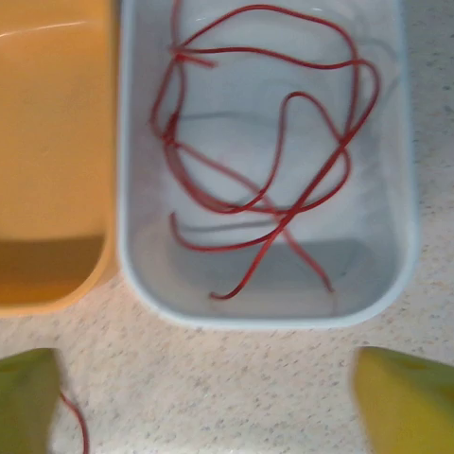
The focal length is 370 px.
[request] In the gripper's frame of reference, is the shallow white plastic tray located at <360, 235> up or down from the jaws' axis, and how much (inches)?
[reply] Shift 1.7in down.
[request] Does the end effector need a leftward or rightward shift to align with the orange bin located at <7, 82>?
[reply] Left, as far as I can tell.
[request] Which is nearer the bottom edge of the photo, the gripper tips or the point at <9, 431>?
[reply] The point at <9, 431> is nearer the bottom of the photo than the gripper tips.
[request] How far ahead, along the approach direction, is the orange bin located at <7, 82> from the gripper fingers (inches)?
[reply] The orange bin located at <7, 82>: 10.2in.
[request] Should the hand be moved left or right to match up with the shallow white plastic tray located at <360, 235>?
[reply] Right.
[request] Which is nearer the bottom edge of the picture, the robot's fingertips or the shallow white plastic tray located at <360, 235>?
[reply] The robot's fingertips are nearer the bottom of the picture than the shallow white plastic tray located at <360, 235>.
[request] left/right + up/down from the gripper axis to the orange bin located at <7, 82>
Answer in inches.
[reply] Shift 6.5in left and 1.9in up.
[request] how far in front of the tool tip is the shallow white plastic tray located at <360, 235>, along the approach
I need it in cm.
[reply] Looks like 15.7cm.
